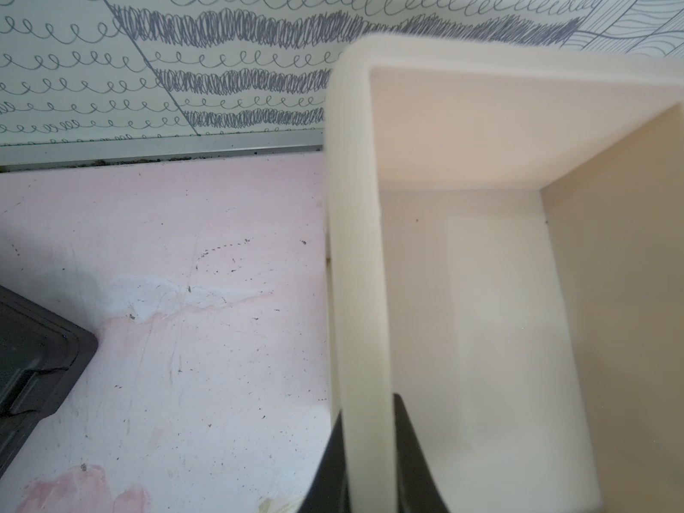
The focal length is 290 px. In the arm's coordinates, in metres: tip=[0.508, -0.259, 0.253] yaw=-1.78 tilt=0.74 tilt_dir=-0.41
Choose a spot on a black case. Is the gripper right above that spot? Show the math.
Black case: at (30, 353)
Where the gripper would land: (372, 414)
Error right in the image ~ -0.234 m
Error up in the image ~ 0.011 m
Image right, in the arm's axes = (cos(yaw), sin(yaw)) = (cos(-1.78), sin(-1.78)) = (-0.208, -0.978)
Image up, in the arm's axes = (-sin(yaw), cos(yaw)) = (0.978, -0.208)
Move = error right * image right + error up * image up = -0.234 * (-0.208, -0.978) + 0.011 * (0.978, -0.208) = (0.059, 0.227) m
Goal = tip + move = (0.508, -0.259) + (0.059, 0.227) = (0.567, -0.032) m
Distance to move = sqrt(0.059**2 + 0.227**2) = 0.235 m
Lined up (within 0.02 m)? 0.235 >= 0.02, so no
